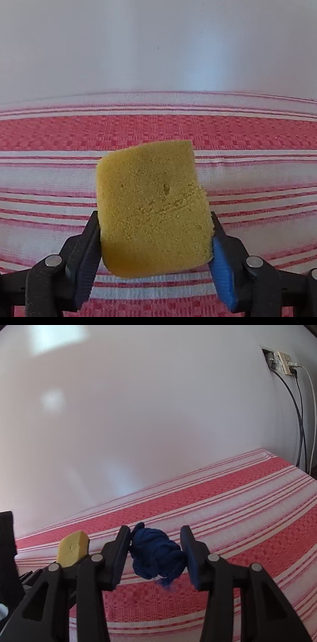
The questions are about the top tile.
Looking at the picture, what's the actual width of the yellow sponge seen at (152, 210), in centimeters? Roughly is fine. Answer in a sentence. The physical width of the yellow sponge seen at (152, 210) comes out to 5 centimeters.
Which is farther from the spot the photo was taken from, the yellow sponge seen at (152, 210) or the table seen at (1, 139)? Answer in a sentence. Of the yellow sponge seen at (152, 210) and the table seen at (1, 139), the one with the larger depth is the table.
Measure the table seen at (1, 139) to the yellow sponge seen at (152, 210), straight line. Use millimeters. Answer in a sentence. The actual distance between the table seen at (1, 139) and the yellow sponge seen at (152, 210) is close to 192 millimeters.
